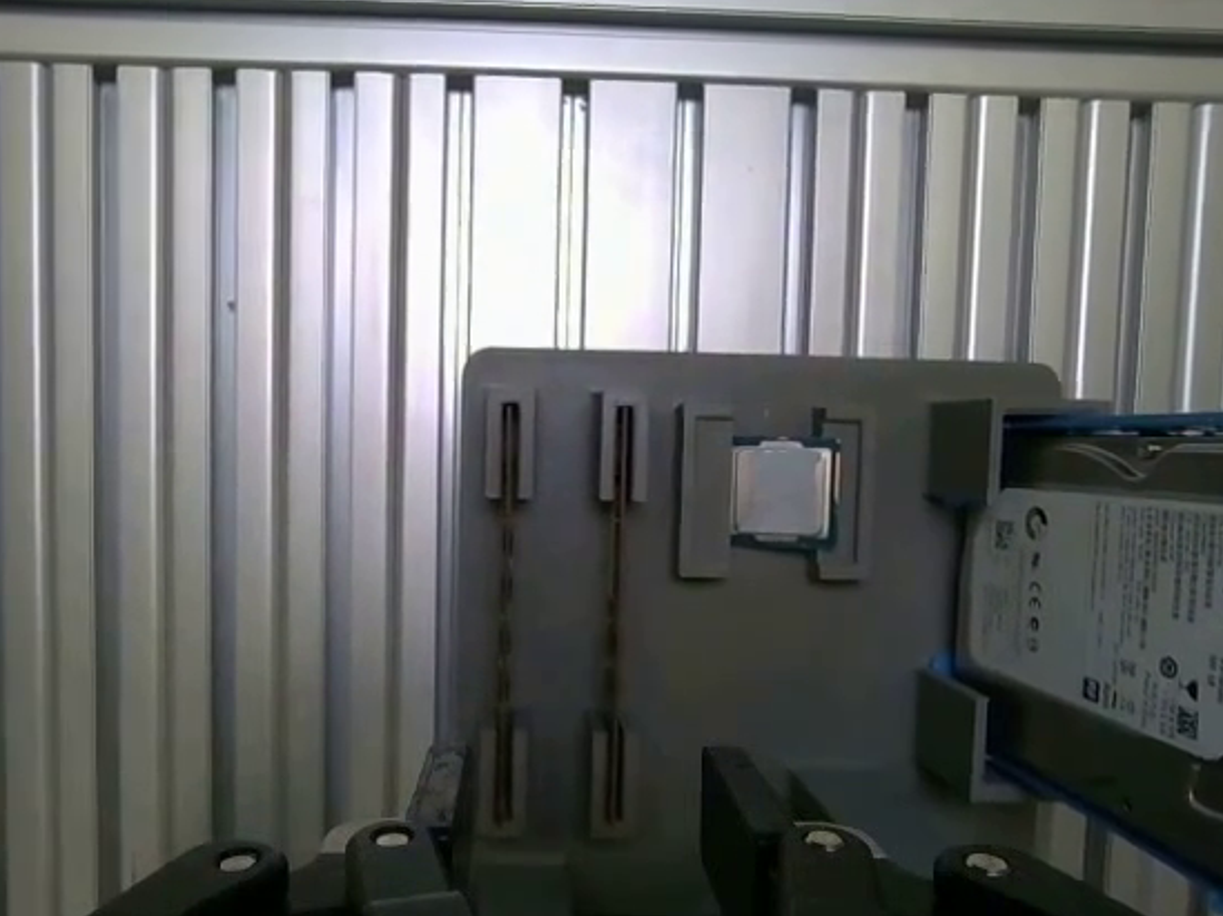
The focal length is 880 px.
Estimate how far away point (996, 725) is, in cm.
27.5
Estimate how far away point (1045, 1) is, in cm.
29.8
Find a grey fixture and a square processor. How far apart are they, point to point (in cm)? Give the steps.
Grey fixture: at (881, 692), depth ~ 30.4 cm
Square processor: at (785, 495), depth ~ 29.1 cm
Difference across the image ~ 7.8 cm
Depth difference = 30.4 - 29.1 = 1.3 cm
Total distance = sqrt(difference across the image**2 + depth difference**2) = sqrt(7.8**2 + 1.3**2) = 7.9 cm
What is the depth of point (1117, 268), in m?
0.305
